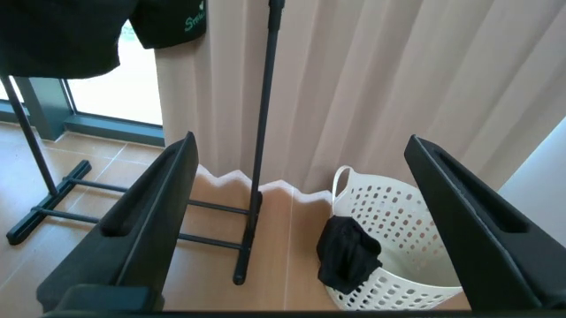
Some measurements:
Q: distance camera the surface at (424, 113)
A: The camera is 100.7 cm from the surface at (424, 113).
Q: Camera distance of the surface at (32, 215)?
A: That's 98.6 cm.
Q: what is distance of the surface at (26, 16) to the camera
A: It's about 53.5 cm away.
